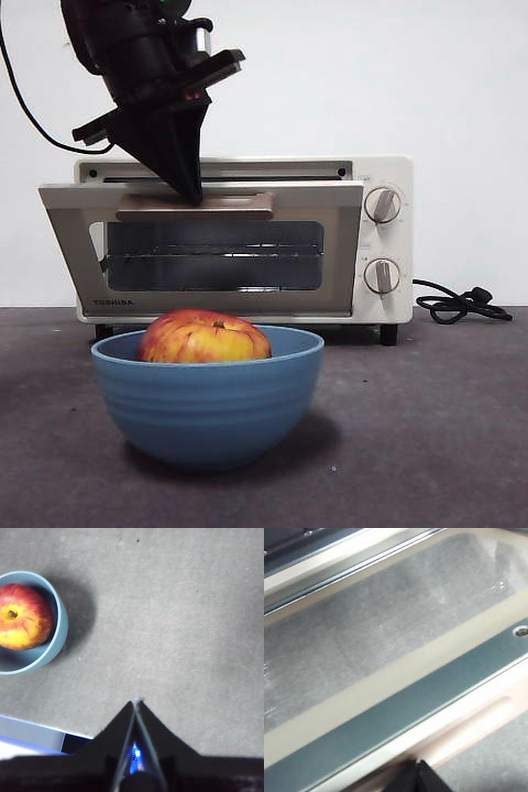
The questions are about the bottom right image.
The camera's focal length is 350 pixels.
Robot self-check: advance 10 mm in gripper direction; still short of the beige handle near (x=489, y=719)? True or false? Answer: true
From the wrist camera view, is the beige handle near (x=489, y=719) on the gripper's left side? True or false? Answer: false
